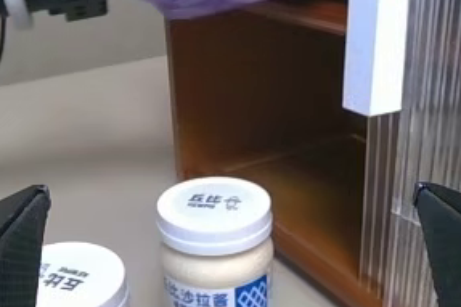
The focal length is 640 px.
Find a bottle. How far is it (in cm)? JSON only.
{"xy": [212, 219], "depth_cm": 28.1}
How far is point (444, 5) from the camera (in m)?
0.24
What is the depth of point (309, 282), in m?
0.38
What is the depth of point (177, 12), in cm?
36.8
